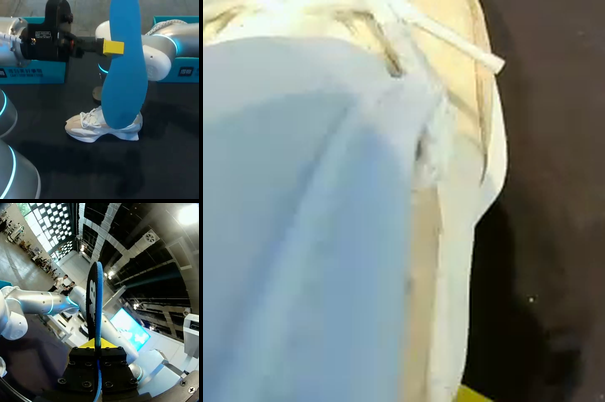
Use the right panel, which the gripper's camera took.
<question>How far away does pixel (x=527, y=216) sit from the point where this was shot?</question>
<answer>roughly 6 in</answer>
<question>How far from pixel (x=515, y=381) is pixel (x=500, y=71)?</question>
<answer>roughly 5 in</answer>
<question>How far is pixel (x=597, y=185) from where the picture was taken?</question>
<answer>roughly 5 in</answer>
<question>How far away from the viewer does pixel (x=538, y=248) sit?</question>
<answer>roughly 5 in</answer>
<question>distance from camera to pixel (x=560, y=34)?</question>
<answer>roughly 6 in</answer>
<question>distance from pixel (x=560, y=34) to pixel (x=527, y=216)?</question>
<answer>roughly 4 in</answer>
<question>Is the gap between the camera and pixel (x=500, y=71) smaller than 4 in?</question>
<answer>no</answer>
